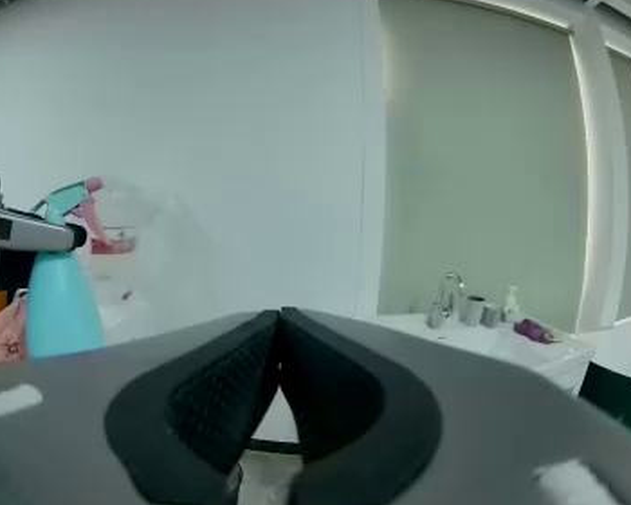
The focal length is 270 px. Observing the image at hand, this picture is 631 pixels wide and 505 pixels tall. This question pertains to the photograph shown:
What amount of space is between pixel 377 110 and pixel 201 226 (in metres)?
0.90

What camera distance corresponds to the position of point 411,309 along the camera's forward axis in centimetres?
138.1

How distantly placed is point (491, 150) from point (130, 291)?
74.39 inches

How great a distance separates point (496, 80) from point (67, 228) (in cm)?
185.0

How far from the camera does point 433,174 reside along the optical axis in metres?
1.26

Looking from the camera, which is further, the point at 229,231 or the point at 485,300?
the point at 485,300

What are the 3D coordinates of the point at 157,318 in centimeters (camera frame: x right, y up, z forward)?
(-70.0, -33.3, 115.6)

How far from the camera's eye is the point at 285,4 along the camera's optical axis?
89.5cm

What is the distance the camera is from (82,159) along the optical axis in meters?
0.98

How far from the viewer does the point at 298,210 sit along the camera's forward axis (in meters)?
1.10

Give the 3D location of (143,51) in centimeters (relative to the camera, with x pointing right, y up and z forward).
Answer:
(-81.2, 90.7, 88.8)

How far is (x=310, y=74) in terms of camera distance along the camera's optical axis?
981 millimetres

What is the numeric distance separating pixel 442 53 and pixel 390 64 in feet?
1.08

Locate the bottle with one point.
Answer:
(64, 305)

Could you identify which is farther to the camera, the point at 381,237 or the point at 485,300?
the point at 485,300

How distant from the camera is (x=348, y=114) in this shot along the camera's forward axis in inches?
40.56

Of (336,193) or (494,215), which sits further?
(494,215)

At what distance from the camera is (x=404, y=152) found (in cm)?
123.3
